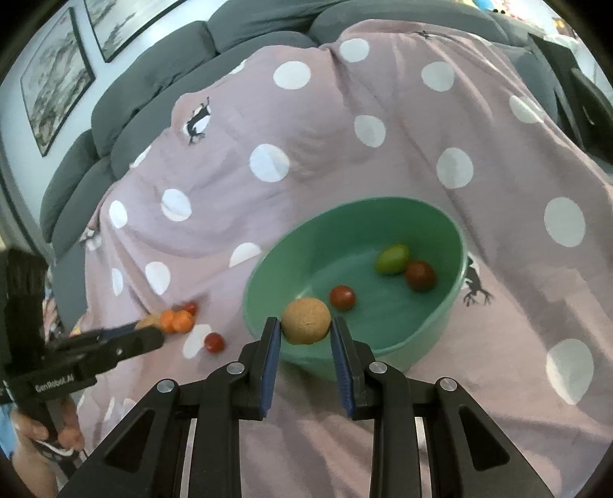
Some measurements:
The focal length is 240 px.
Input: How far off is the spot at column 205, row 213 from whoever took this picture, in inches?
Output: 16.1
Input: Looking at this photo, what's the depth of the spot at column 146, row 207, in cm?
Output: 40.6
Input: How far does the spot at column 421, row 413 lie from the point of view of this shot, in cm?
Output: 6.0
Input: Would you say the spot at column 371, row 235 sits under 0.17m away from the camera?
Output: No.
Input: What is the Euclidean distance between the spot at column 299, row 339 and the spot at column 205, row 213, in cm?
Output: 37.2
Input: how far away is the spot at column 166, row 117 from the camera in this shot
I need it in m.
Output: 0.492
